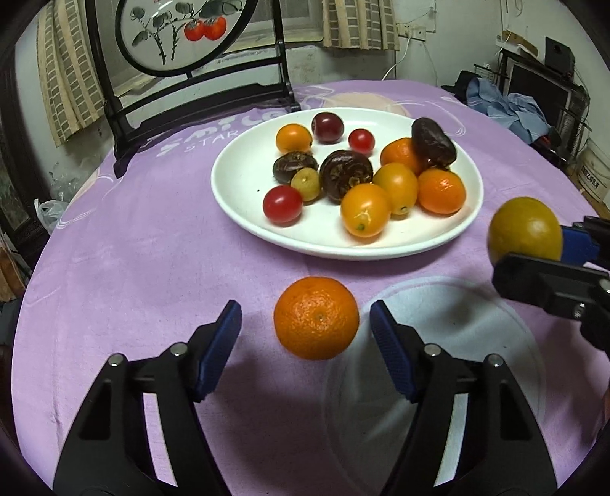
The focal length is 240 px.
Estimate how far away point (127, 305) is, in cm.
14.1
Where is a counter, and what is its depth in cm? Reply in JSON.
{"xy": [133, 247], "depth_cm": 18.2}
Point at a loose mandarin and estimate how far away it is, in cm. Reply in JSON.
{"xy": [317, 317], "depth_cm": 10.4}
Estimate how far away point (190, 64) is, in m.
0.281
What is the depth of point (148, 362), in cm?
6.6
